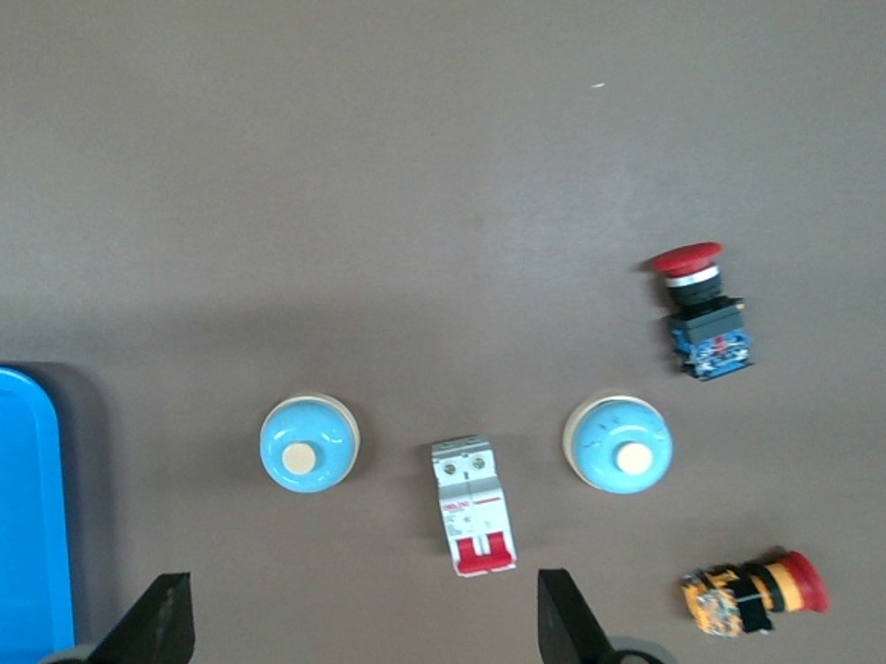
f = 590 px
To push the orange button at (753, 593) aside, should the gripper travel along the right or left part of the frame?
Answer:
right
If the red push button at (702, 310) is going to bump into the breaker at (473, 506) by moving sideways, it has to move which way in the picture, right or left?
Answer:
left
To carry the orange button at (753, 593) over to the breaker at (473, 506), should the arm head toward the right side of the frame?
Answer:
no
